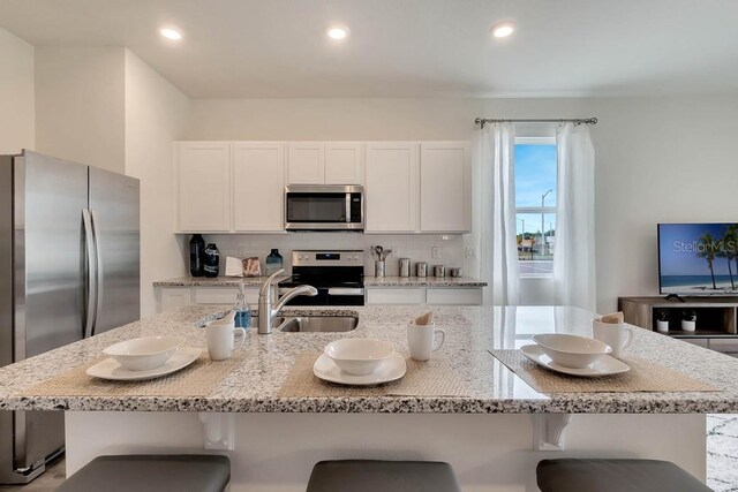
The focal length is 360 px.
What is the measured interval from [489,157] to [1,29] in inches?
157

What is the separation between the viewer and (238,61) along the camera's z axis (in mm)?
2928

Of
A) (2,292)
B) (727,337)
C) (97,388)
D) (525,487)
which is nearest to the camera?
(97,388)

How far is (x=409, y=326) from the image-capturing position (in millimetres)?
1062

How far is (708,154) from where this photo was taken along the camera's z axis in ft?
12.1

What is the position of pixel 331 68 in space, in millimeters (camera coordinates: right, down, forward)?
(-318, -1509, 3037)

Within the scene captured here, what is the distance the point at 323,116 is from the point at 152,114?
1534 mm

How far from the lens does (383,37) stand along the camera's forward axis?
2.57 m

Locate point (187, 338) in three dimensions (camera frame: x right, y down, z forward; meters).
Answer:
(-0.67, 0.34, 1.31)

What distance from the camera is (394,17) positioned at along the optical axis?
2.34 meters

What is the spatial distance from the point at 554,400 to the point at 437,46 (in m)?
2.65

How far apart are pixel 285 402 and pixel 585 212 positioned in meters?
3.67

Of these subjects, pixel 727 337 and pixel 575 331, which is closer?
pixel 575 331

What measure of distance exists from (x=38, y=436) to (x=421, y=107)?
3.80 metres

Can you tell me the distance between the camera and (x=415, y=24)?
7.94ft

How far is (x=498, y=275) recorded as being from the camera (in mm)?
3594

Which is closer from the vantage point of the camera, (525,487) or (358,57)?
(525,487)

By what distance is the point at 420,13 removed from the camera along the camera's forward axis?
2.30 metres

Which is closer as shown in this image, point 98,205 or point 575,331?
point 575,331

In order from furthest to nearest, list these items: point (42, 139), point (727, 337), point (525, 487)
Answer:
1. point (727, 337)
2. point (42, 139)
3. point (525, 487)

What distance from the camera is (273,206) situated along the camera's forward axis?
340 centimetres

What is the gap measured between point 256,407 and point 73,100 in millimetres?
3123

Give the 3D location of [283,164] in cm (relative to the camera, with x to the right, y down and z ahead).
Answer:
(-82, -78, 339)
